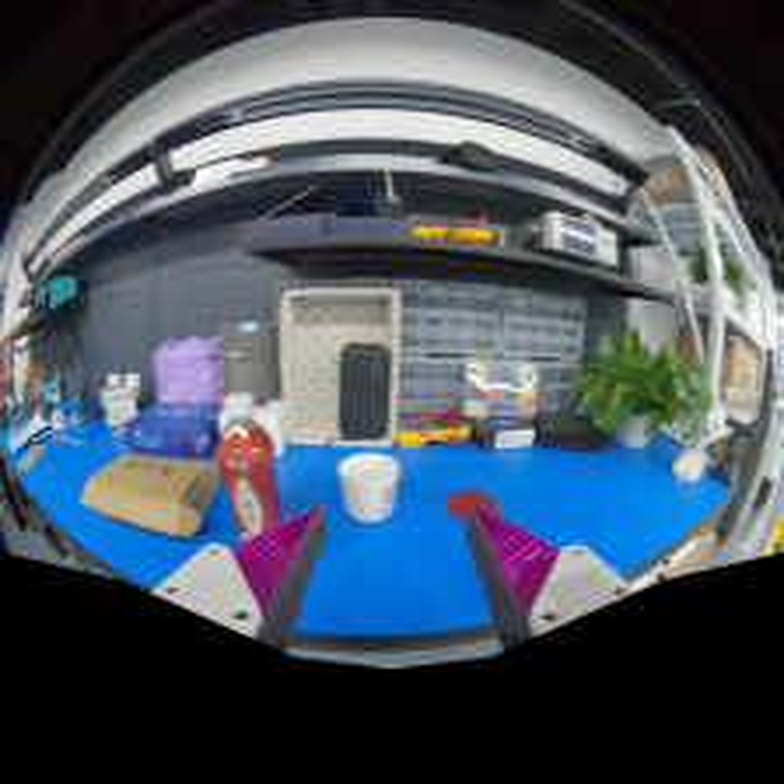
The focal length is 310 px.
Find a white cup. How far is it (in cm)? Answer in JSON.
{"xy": [369, 488], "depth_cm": 40.6}
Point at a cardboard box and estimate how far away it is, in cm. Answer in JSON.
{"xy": [148, 495], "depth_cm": 31.7}
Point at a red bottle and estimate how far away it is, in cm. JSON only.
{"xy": [246, 470], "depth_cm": 27.6}
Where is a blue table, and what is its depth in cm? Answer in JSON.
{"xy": [386, 579], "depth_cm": 32.3}
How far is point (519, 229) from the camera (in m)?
0.627
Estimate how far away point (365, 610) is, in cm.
27.2
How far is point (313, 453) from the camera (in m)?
0.662
